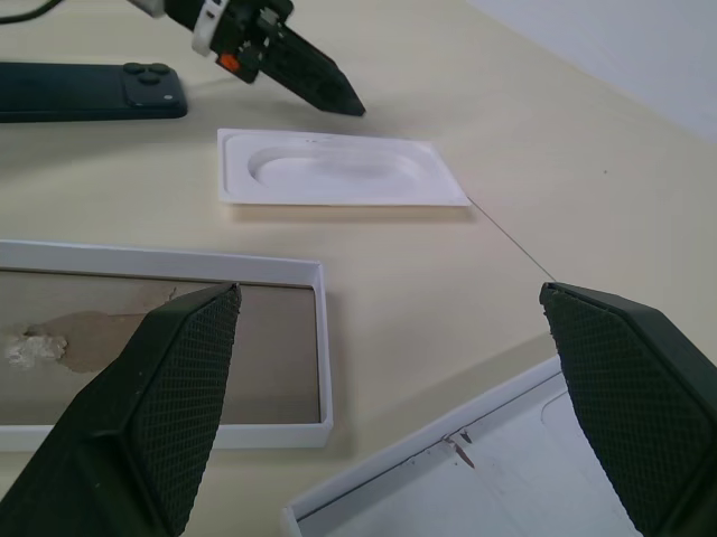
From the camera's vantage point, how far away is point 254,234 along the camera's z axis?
267 millimetres

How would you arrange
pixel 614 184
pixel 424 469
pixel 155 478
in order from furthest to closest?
pixel 614 184 → pixel 424 469 → pixel 155 478

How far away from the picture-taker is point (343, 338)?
0.222m

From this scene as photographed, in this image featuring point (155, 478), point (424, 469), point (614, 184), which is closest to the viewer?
point (155, 478)

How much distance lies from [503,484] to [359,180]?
222 millimetres

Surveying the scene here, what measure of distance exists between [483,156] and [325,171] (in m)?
0.150

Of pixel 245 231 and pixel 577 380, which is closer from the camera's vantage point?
pixel 577 380

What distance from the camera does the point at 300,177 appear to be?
320 millimetres

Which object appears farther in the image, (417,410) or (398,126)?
(398,126)

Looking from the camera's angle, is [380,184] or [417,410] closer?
[417,410]

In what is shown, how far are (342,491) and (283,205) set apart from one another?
0.184 meters

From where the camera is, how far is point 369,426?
0.628 ft

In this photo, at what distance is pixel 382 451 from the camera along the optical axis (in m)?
0.180

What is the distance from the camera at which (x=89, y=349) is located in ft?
0.633

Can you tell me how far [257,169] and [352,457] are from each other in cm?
21.5

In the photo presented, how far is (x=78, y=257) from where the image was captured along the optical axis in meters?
0.219

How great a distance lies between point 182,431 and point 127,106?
13.17 inches

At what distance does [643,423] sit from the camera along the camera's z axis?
0.221 ft

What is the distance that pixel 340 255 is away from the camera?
266mm

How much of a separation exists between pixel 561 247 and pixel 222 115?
11.29 inches

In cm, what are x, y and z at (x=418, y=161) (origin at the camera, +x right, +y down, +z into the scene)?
(5.4, -8.7, 36.2)

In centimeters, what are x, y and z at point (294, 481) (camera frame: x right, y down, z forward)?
(-2.3, 8.3, 17.0)

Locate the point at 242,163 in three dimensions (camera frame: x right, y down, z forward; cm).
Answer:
(-7.9, -7.5, 31.7)
